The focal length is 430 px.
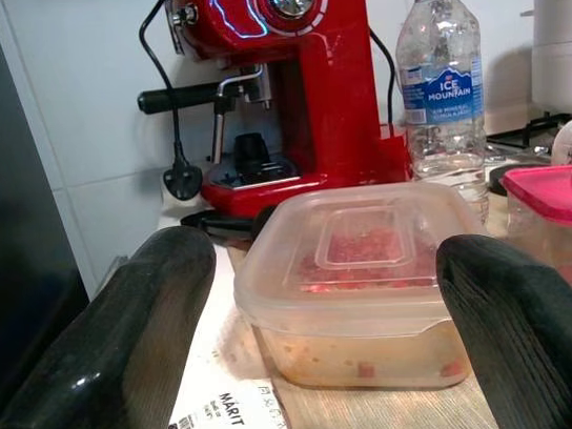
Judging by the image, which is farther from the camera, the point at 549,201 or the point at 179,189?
the point at 179,189

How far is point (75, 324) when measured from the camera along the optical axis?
0.210 ft

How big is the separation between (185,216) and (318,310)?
1.220 feet

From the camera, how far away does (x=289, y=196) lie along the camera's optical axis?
47.2cm

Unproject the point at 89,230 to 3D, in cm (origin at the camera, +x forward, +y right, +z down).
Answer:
(66.8, -30.5, 2.6)

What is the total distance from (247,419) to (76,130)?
0.547m

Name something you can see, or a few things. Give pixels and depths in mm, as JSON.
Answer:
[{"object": "lidded container", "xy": [353, 273], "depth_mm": 222}]

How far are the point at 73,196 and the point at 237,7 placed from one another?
0.401 metres

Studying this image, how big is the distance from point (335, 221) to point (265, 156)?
0.994 feet

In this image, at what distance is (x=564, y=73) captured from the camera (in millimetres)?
568

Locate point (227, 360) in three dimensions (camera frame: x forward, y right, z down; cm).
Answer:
(24.9, -3.4, 8.4)

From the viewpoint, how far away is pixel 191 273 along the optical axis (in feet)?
0.287

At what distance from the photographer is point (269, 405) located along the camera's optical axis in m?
0.213

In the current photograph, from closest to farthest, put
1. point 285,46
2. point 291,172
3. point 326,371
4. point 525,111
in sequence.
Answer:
point 326,371, point 285,46, point 291,172, point 525,111

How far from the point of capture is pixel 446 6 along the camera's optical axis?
0.322m

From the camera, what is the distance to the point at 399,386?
0.207m

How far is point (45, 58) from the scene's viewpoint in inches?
22.96

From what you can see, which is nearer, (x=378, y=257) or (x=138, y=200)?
(x=378, y=257)
